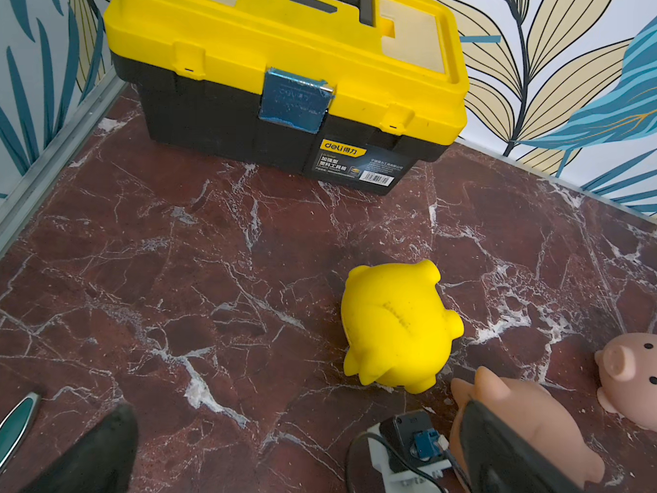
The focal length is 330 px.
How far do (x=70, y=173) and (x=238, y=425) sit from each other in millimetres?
320

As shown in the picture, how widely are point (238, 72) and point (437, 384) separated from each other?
379 mm

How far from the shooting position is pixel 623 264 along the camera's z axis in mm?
593

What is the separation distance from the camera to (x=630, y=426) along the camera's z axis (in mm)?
467

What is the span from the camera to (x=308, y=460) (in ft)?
1.06

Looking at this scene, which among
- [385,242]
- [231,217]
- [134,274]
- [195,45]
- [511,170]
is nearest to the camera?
[195,45]

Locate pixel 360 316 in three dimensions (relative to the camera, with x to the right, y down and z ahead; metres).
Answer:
(0.028, 0.061, 0.319)

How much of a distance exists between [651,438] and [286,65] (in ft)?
2.02

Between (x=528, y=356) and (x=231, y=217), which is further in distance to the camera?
(x=528, y=356)

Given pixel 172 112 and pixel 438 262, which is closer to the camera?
pixel 172 112

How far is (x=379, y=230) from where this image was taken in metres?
0.46

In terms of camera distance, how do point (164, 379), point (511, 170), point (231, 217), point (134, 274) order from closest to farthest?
1. point (164, 379)
2. point (134, 274)
3. point (231, 217)
4. point (511, 170)

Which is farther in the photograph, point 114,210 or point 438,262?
point 438,262

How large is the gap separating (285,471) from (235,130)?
0.33 m

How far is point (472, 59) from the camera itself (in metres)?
0.51

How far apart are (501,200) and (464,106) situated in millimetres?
261

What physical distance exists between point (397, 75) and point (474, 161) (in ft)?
1.07

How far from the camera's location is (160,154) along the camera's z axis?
0.39 metres

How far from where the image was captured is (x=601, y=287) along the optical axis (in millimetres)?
554

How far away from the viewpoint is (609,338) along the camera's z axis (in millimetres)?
517

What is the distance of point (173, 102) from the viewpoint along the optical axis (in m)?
0.33

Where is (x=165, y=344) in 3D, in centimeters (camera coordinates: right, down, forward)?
(-16.3, 9.1, 31.7)

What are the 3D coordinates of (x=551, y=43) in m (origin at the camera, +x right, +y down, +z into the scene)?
(0.308, -0.266, 0.478)
